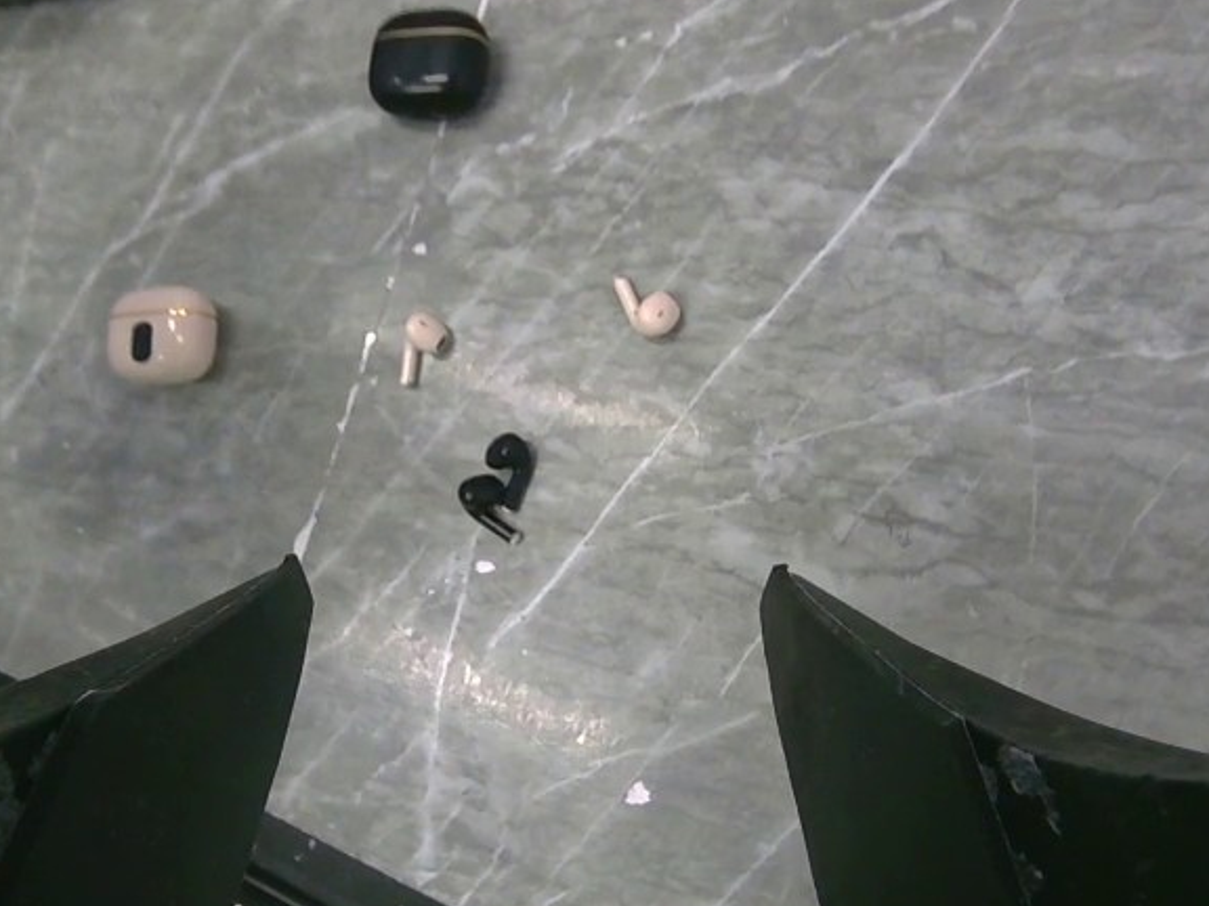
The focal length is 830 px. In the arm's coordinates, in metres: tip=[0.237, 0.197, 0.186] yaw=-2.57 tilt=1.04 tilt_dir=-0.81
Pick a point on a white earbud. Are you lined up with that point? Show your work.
White earbud: pixel (655, 315)
Where the gripper would land, going straight down: (696, 595)
Gap right in the image: about -0.011 m
Gap up in the image: about 0.107 m
Image right, in the arm's axes = (cos(yaw), sin(yaw)) = (cos(-2.57), sin(-2.57)) = (-0.841, -0.541)
Image up, in the arm's axes = (-sin(yaw), cos(yaw)) = (0.541, -0.841)
Move = gap right * image right + gap up * image up = -0.011 * (-0.841, -0.541) + 0.107 * (0.541, -0.841) = (0.067, -0.084) m
New position = tip + move = (0.237, 0.197) + (0.067, -0.084) = (0.304, 0.113) m
Distance to move = sqrt(0.067^2 + (-0.084)^2) = 0.107 m
Lined up (within 0.02 m)? 0.107 >= 0.02, so no
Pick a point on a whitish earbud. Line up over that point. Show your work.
Whitish earbud: pixel (427, 334)
Where the gripper would land, going straight down: (696, 595)
Gap right in the image: about -0.108 m
Gap up in the image: about 0.109 m
Image right, in the arm's axes = (cos(yaw), sin(yaw)) = (cos(-2.57), sin(-2.57)) = (-0.841, -0.541)
Image up, in the arm's axes = (-sin(yaw), cos(yaw)) = (0.541, -0.841)
Move = gap right * image right + gap up * image up = -0.108 * (-0.841, -0.541) + 0.109 * (0.541, -0.841) = (0.150, -0.033) m
New position = tip + move = (0.237, 0.197) + (0.150, -0.033) = (0.387, 0.164) m
Distance to move = sqrt(0.150^2 + (-0.033)^2) = 0.154 m
Lined up to begin with (within 0.02 m)? 0.154 >= 0.02, so no
